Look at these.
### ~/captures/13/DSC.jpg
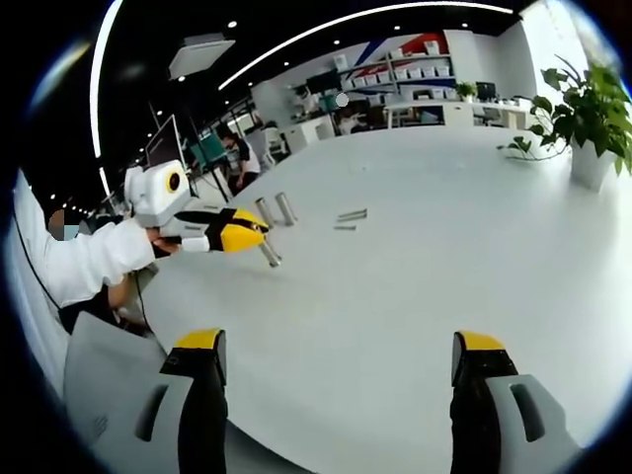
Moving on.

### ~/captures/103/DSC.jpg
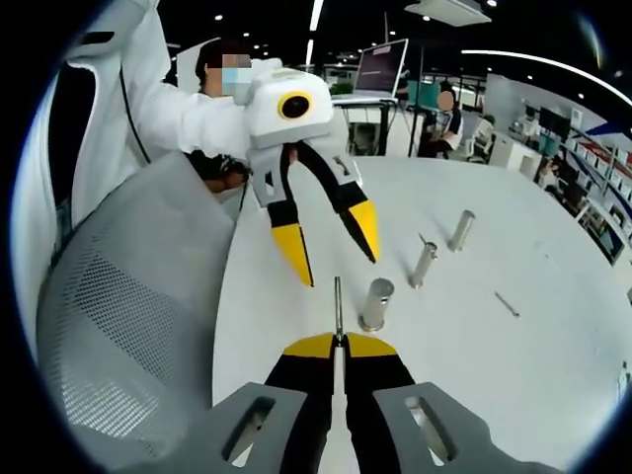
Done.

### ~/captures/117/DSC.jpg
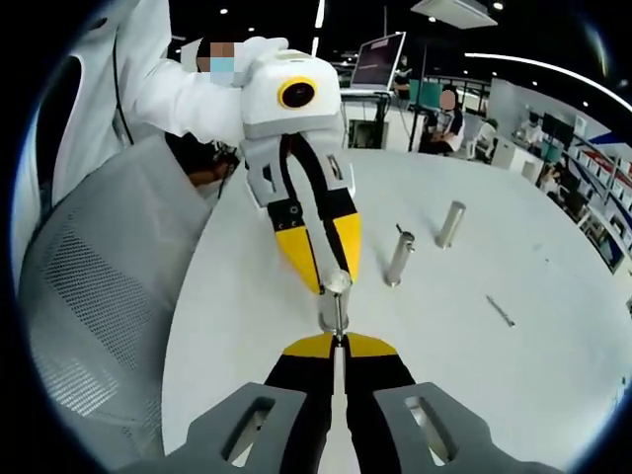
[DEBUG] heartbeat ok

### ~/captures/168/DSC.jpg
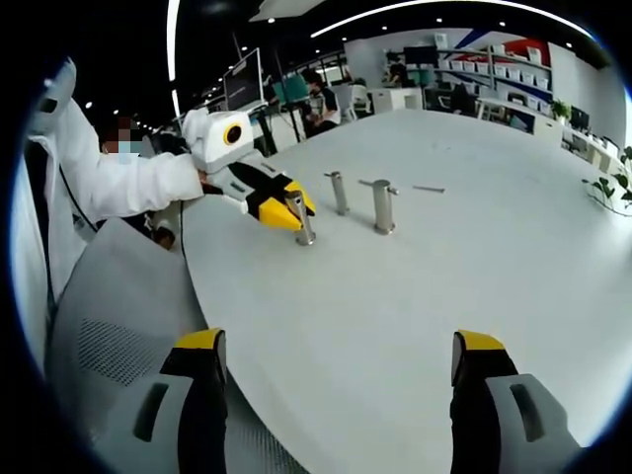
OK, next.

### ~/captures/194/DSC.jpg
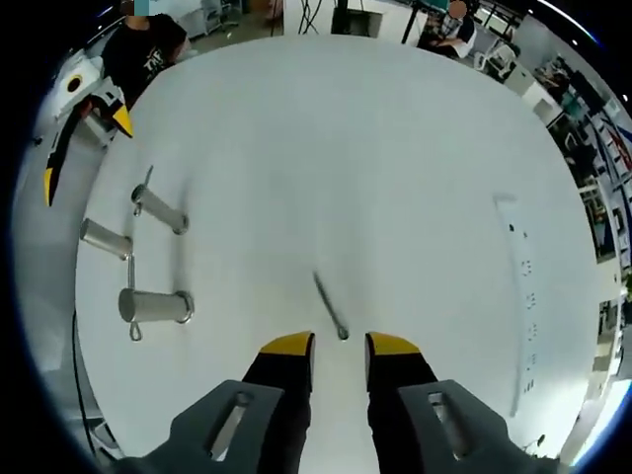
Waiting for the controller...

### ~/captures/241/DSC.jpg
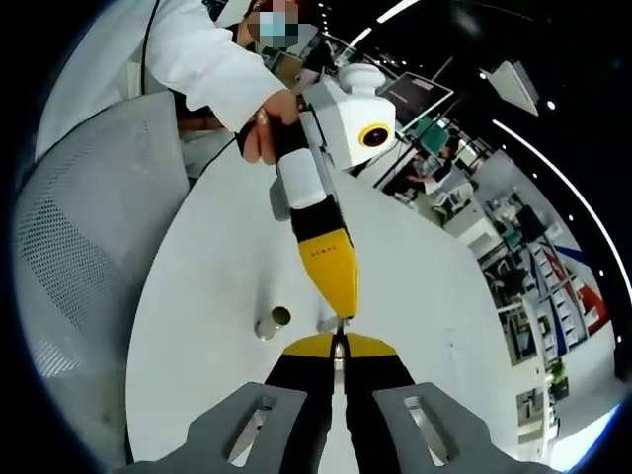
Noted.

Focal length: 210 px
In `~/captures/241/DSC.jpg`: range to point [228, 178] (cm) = 33.5
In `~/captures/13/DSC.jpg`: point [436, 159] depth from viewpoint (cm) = 47.4
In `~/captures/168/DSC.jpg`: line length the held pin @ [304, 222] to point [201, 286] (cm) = 17.4
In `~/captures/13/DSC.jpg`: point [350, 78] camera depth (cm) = 380.6
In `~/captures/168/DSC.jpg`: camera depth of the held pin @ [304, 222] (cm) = 23.3
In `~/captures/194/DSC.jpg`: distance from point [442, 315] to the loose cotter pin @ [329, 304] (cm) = 9.3
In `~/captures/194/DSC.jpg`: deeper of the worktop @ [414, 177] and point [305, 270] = worktop @ [414, 177]
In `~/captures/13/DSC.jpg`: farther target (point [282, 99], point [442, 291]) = point [282, 99]
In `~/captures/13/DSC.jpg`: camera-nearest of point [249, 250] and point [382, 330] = point [382, 330]
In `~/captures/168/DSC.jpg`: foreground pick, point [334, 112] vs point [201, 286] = point [201, 286]
